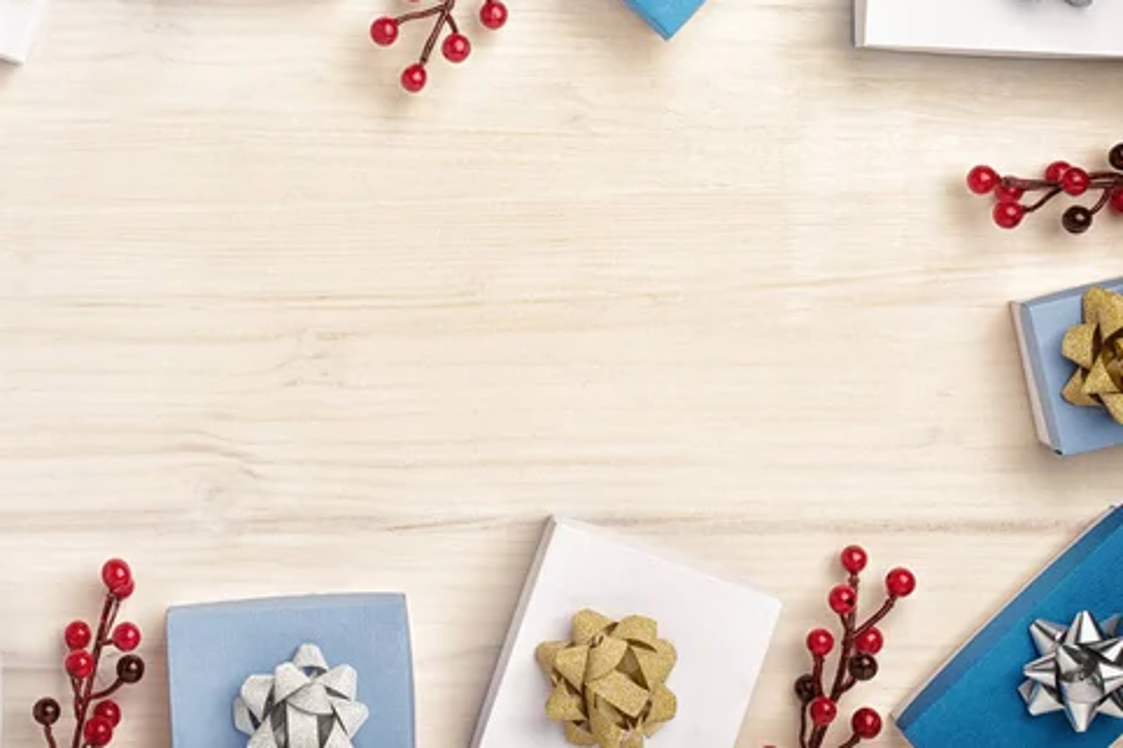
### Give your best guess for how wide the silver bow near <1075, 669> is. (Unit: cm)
4.7

